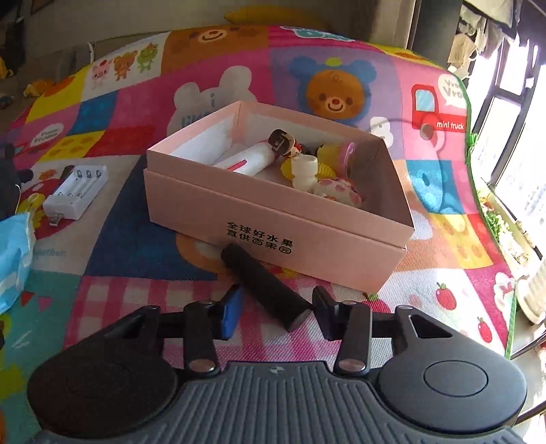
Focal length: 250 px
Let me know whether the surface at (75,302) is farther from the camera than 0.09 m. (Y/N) Y
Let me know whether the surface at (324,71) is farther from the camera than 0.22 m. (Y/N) Y
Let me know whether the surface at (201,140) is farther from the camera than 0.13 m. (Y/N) Y
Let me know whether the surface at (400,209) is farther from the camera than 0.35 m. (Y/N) N
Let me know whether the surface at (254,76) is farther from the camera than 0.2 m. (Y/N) Y
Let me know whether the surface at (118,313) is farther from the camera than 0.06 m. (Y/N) Y
